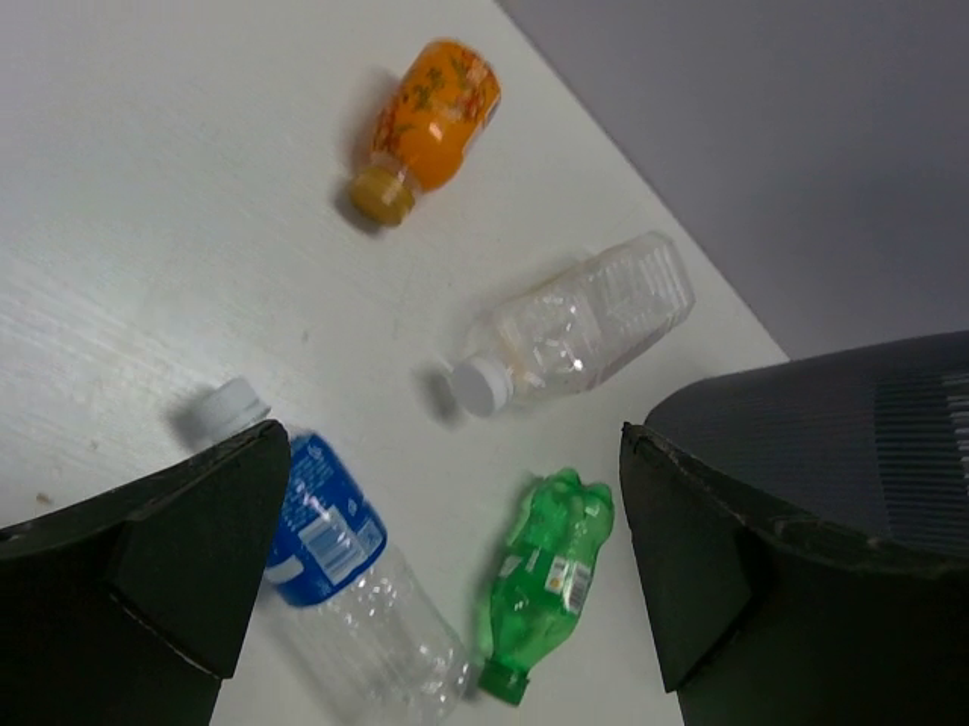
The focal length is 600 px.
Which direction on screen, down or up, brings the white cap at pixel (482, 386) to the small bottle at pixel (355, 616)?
down
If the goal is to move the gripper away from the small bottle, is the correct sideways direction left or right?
right
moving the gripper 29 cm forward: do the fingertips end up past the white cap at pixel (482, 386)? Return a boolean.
true
